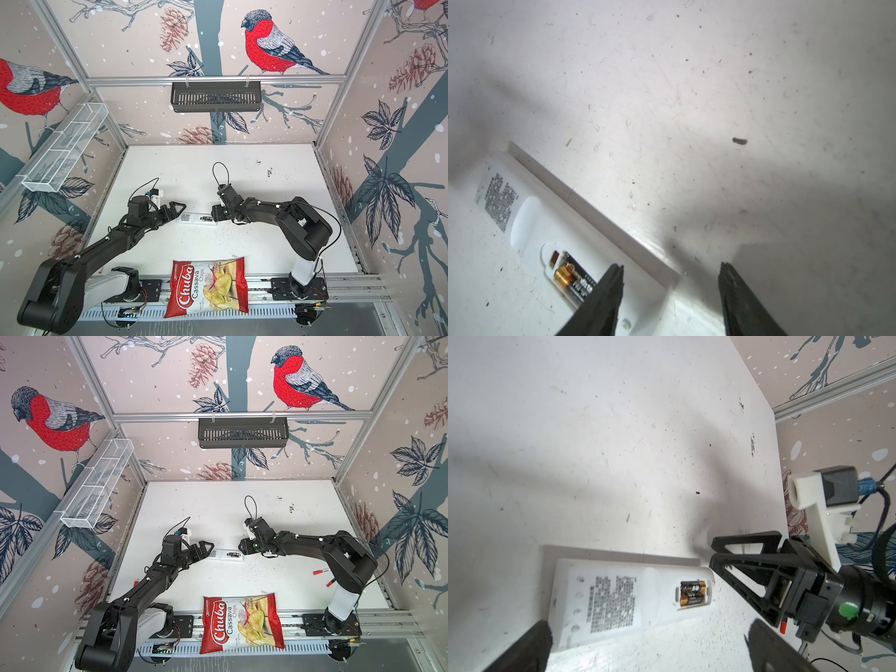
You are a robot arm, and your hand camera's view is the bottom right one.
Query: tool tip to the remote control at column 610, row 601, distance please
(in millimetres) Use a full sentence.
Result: The Euclidean distance from the gripper fingertips to the remote control at column 610, row 601 is 55 mm.
